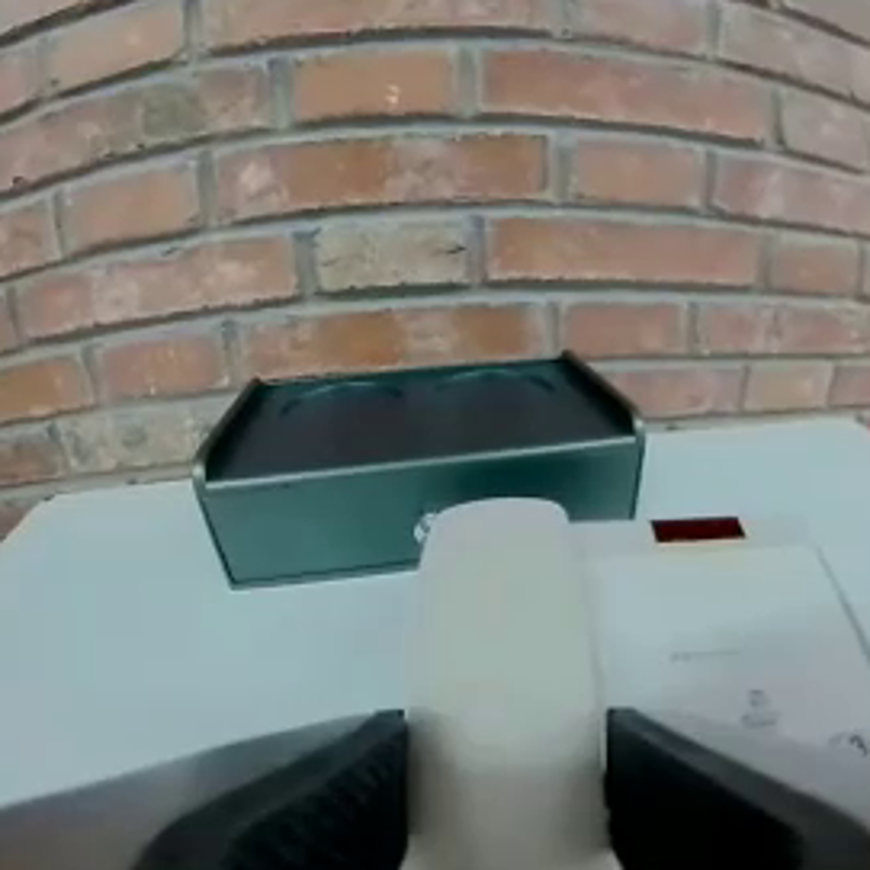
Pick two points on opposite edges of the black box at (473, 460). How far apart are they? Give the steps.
True size ≈ 24.3 cm
Edge pixels: (197, 489), (644, 443)
Apparent size = sqrt((644 - 197)^2 + (489 - 443)^2) = 449 px
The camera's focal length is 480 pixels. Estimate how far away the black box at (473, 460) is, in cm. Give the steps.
Distance = focal length * true size / apparent size = 480 * 24.3 / 449 = 26.0 cm
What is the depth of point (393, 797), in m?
0.10
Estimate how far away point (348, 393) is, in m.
0.33
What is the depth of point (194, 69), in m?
0.23
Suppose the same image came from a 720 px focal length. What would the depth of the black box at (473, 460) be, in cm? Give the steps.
Distance = focal length * true size / apparent size = 720 * 24.3 / 449 = 39.0 cm
